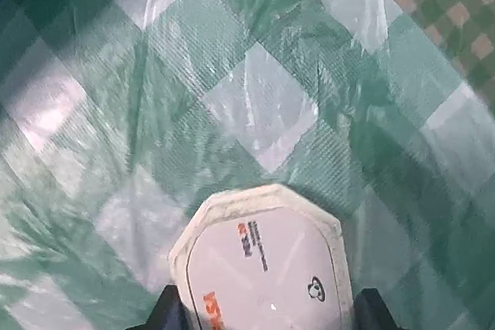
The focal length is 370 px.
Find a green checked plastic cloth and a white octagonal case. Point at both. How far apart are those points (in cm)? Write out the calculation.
Green checked plastic cloth: pixel (198, 44), depth ≈ 12.0 cm
White octagonal case: pixel (259, 265), depth ≈ 11.1 cm
Gap in the image plane ≈ 7.7 cm
Depth gap = 12.0 - 11.1 = 0.9 cm
Distance = √(gap in the image plane² + depth gap²) = √(7.7² + 0.9²) = 7.8 cm
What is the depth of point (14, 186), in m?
0.120
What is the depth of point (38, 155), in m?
0.120
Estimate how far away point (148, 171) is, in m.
0.123
